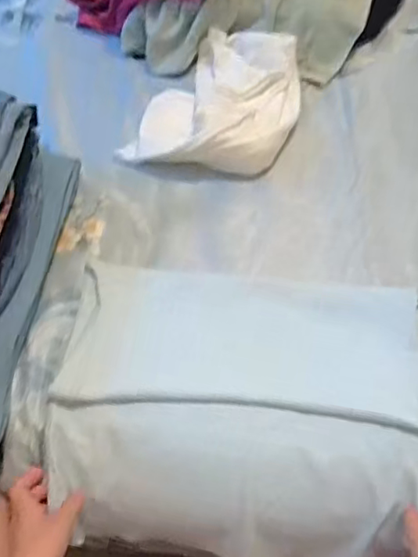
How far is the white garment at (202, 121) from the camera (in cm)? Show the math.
Edge pixels: (117, 156), (294, 38)
Physical size ≈ 30.7 cm
Size in pixels = √((294 − 117)² + (156 − 38)²) = 213 px
Focal length ≈ 570 px
Distance from the camera = focal length × physical size / size in pixels = 570 × 30.7 / 213 = 82.2 cm
